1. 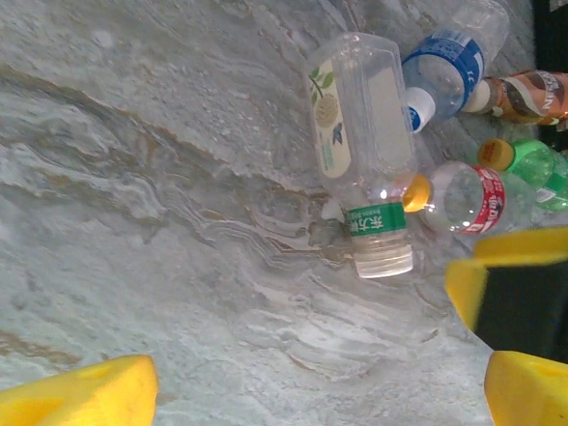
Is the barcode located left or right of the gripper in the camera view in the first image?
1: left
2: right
2
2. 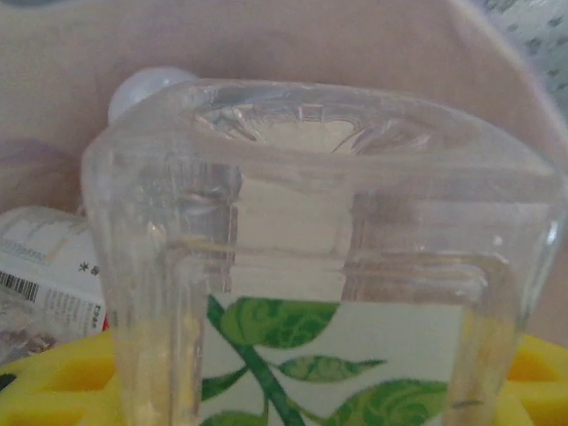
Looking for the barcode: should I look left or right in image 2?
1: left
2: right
1
